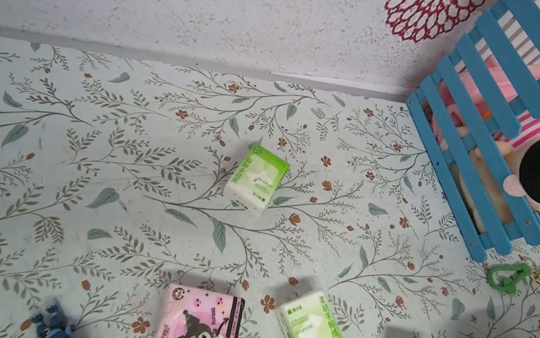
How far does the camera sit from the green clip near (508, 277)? Its depth is about 41.4 cm.
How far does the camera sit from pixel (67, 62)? Its depth is about 41.1 cm.
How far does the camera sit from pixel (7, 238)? Its depth is about 28.7 cm.
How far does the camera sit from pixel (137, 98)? Its depth is about 40.9 cm.
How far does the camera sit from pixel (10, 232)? Its depth is about 29.0 cm.
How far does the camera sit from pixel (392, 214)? Its depth is about 42.0 cm.
